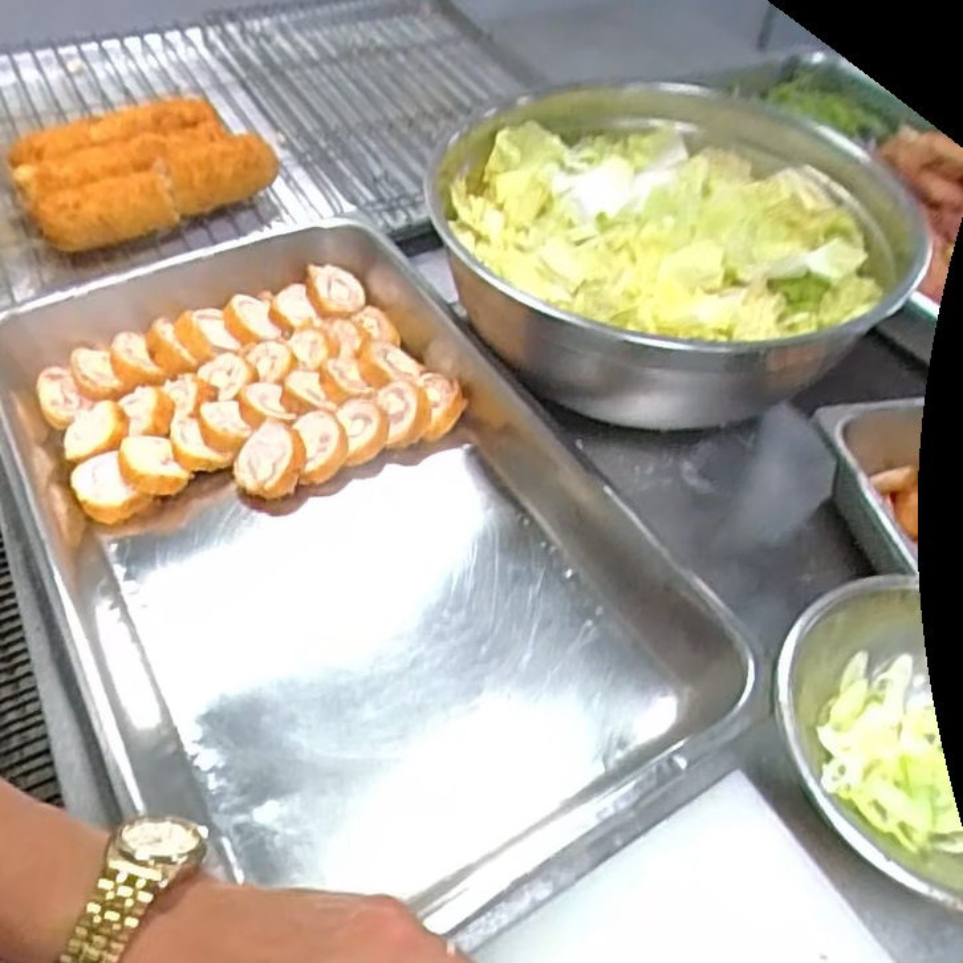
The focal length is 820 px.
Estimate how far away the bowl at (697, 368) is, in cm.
64.3
